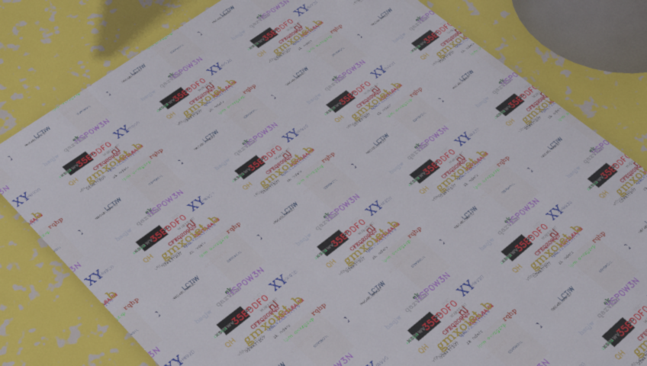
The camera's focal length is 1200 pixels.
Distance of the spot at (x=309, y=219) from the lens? 50.6 cm.
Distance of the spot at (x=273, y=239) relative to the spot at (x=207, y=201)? 3.5 cm.
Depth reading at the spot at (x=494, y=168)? 51.9 cm.
